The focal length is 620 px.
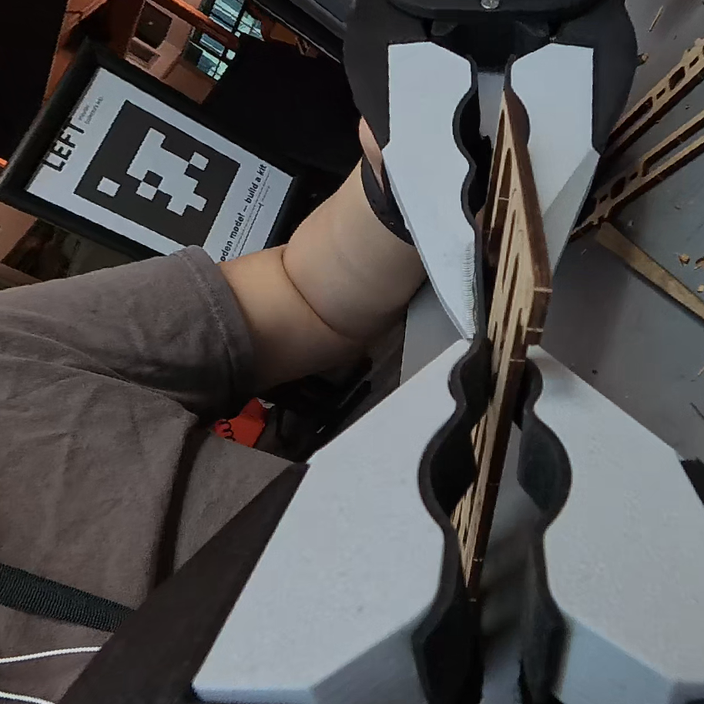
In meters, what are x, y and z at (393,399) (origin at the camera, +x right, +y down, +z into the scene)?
(0.008, 0.009, 0.110)

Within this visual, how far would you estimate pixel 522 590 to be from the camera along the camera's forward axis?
0.186 metres

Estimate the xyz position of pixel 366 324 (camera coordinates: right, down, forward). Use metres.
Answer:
(0.014, -0.016, 0.451)

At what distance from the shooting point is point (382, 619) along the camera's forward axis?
7.0 cm

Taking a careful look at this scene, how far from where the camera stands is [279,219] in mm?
963

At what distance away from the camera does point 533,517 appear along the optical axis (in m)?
0.198

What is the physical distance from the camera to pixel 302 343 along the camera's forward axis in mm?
467

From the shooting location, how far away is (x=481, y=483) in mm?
133

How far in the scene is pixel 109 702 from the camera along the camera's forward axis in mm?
69

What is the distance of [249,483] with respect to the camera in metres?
0.399

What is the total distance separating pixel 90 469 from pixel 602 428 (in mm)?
330

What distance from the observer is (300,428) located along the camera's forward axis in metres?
1.332

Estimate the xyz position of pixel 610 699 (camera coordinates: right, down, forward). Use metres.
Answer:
(0.028, 0.038, 0.061)
